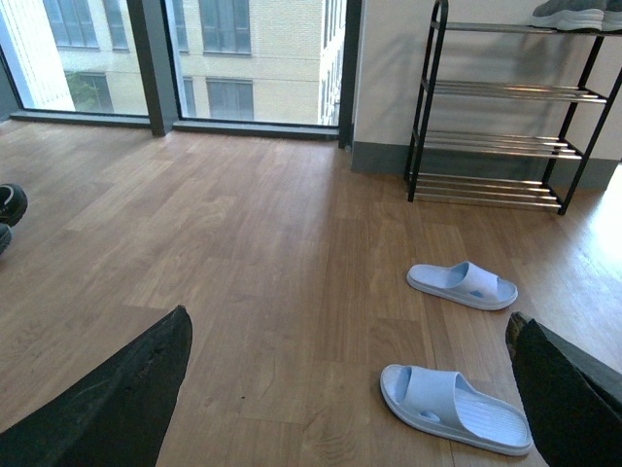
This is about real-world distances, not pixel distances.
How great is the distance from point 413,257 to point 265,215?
0.458 metres

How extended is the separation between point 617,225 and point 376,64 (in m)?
0.923

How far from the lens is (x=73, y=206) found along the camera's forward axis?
3.992 feet

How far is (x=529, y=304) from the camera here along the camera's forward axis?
87.7cm

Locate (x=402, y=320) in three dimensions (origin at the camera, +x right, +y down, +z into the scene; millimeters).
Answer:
(192, 169, 806)

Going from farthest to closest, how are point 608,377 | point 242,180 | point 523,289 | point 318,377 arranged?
point 242,180 > point 523,289 > point 318,377 > point 608,377

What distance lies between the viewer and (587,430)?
73mm

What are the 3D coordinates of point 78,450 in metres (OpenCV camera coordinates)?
(-0.035, 0.032, 0.058)

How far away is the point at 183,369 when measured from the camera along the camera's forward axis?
0.309 ft

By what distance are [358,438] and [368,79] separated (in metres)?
1.173

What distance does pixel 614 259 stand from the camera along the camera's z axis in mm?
1015

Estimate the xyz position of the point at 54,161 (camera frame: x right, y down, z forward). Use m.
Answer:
(-1.042, -0.317, 1.567)

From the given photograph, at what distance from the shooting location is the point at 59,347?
28.54 inches

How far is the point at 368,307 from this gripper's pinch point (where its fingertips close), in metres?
0.754

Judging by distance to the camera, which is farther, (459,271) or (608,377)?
(459,271)

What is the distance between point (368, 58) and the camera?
1.332 metres

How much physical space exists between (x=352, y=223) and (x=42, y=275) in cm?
80.8

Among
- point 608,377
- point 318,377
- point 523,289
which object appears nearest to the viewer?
point 608,377

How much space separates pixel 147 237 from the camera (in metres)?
1.064

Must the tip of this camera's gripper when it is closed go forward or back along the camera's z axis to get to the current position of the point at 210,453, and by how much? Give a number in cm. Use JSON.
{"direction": "forward", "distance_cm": 46.6}

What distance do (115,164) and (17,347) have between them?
97.9cm

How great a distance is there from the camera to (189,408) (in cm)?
62.9

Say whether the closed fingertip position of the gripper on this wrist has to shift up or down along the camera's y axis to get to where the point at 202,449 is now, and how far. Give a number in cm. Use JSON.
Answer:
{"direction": "down", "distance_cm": 29.2}

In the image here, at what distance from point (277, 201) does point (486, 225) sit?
2.133ft

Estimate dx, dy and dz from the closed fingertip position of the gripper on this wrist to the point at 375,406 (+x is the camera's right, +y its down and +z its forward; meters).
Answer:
(0.099, 0.256, 0.539)

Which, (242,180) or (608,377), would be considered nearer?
(608,377)

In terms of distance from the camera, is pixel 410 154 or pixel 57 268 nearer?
pixel 57 268
